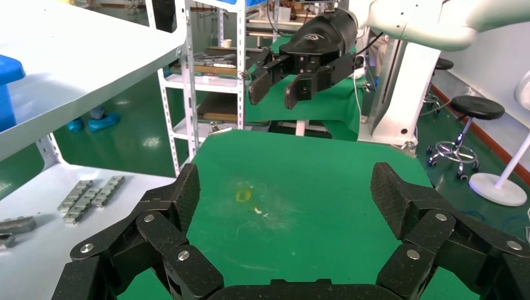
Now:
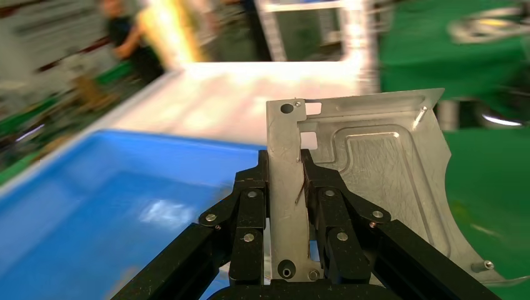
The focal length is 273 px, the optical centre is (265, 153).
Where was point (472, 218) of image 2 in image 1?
[254, 202]
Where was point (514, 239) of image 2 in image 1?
[276, 219]
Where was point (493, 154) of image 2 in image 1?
[293, 155]
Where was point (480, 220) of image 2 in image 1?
[259, 204]
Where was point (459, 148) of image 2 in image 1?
[272, 148]
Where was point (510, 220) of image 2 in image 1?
[280, 205]
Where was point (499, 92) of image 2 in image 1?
[334, 122]
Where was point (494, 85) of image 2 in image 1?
[331, 115]
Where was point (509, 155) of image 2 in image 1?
[303, 158]
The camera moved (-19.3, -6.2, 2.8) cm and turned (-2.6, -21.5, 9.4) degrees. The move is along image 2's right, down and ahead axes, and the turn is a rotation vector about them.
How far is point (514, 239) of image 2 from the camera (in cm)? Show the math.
Match in image 1: (276, 219)
Lens distortion: small
With the camera's turn undone = (276, 219) rotated by (2.6, 21.5, -9.4) degrees = (395, 200)
Parallax in x = 395 − 514 = -119 px
Pixels from centre = 395 − 265 = 130 px
Depth = (focal length × move right − pixels from centre × move ahead) ÷ parallax = (273 × (-19.3) − 130 × 2.8) ÷ (-119) = (-5268.9 − 364) ÷ (-119) = -5632.9 ÷ (-119) = 47.3 cm
